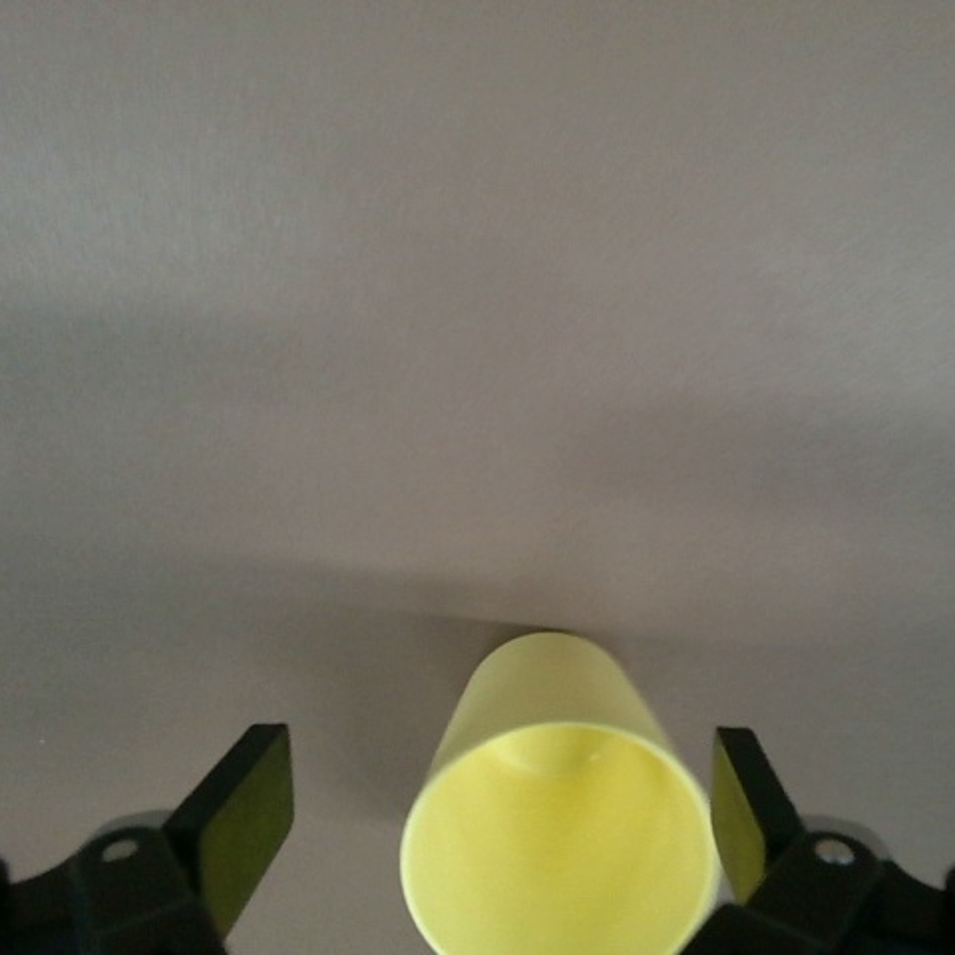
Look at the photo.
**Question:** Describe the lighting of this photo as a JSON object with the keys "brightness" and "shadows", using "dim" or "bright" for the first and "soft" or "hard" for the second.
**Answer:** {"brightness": "dim", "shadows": "soft"}

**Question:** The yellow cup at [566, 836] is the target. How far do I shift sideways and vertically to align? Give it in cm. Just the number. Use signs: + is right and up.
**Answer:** 1.5, -5.1

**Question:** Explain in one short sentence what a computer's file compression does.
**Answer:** File compression encodes data so that it takes up less storage space.

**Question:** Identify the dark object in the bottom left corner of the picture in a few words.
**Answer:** A black gripper finger

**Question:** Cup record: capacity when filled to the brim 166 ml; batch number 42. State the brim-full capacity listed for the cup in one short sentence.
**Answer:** The cup's listed brim-full capacity is 166 ml.

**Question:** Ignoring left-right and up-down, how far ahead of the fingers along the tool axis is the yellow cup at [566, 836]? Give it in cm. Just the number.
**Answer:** 6.7

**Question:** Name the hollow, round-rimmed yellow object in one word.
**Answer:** Cup

